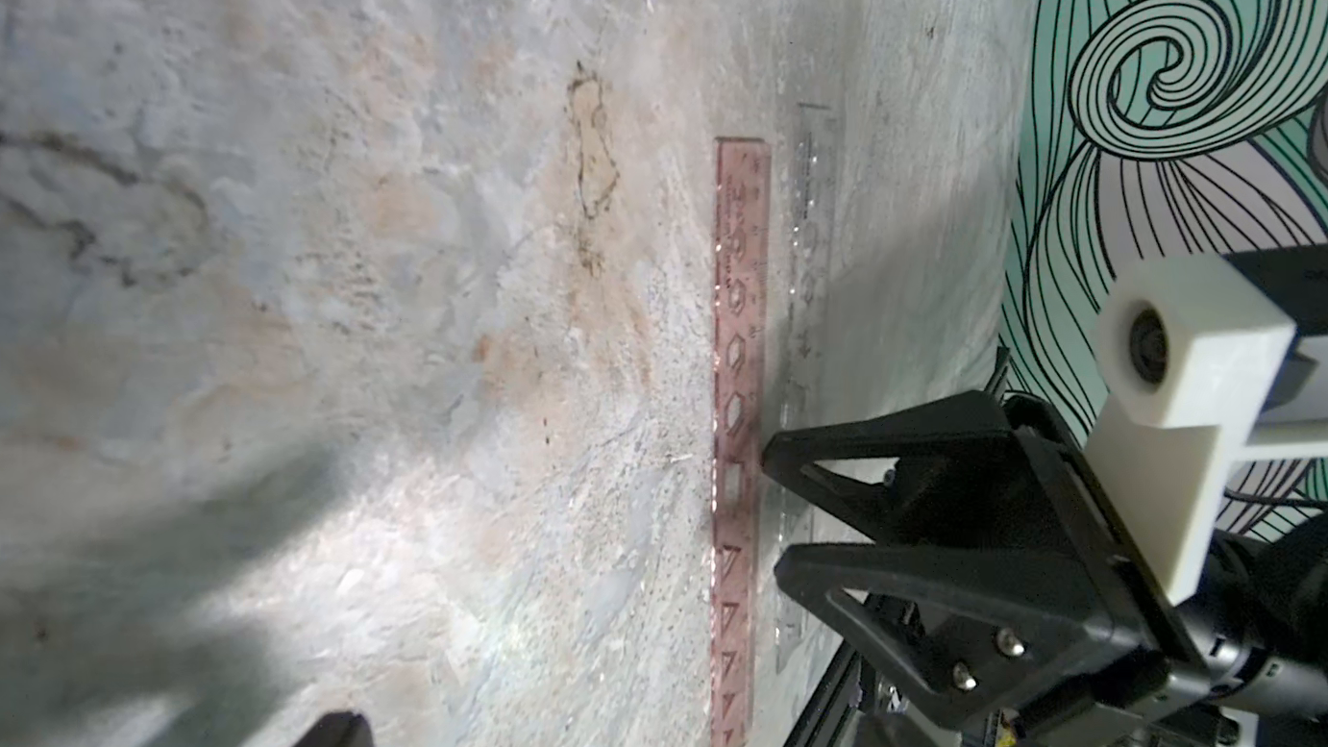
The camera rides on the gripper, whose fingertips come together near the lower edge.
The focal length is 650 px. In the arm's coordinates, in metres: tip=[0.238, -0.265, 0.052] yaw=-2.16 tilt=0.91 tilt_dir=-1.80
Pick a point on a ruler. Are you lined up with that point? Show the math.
Ruler: at (744, 158)
Going straight down, the gripper lands at: (427, 630)
Offset right in the image: about 0.112 m
Offset up in the image: about 0.092 m
Image right, in the arm's axes = (cos(yaw), sin(yaw)) = (cos(-2.16), sin(-2.16)) = (-0.556, -0.831)
Image up, in the arm's axes = (-sin(yaw), cos(yaw)) = (0.831, -0.556)
Move = offset right * image right + offset up * image up = 0.112 * (-0.556, -0.831) + 0.092 * (0.831, -0.556) = (0.014, -0.144) m
Goal = tip + move = (0.238, -0.265) + (0.014, -0.144) = (0.252, -0.409) m
Distance to move = sqrt(0.014^2 + (-0.144)^2) = 0.145 m
Lined up (within 0.02 m)? 0.145 >= 0.02, so no
